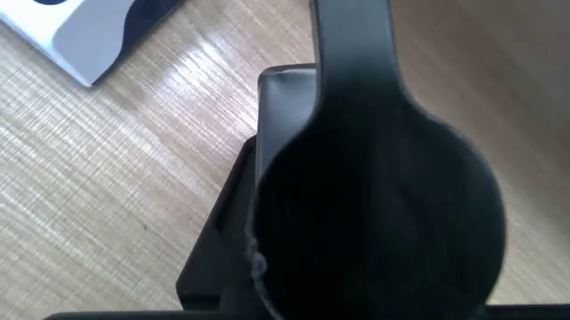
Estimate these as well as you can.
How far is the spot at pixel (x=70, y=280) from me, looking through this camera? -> 16 centimetres
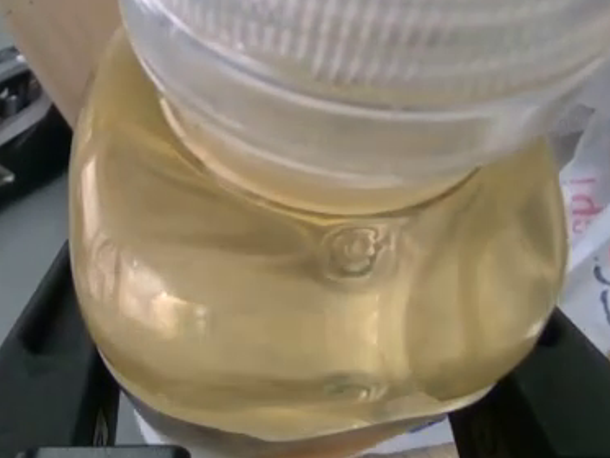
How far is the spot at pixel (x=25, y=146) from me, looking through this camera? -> 152 centimetres
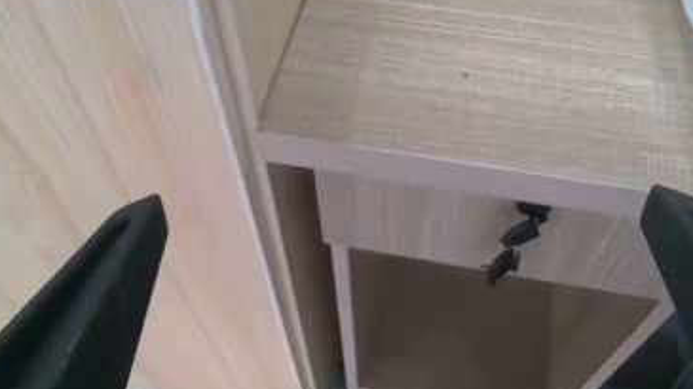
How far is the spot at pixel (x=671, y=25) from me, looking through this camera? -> 42 centimetres
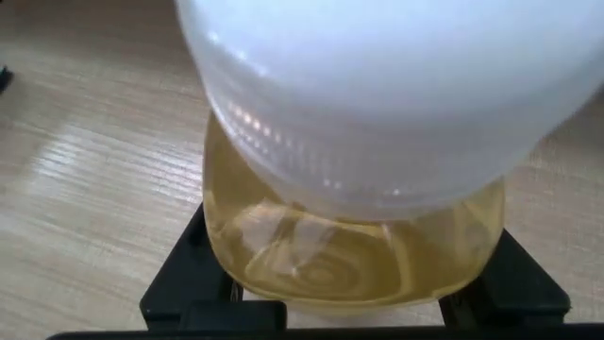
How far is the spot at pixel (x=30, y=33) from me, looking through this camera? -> 28 centimetres
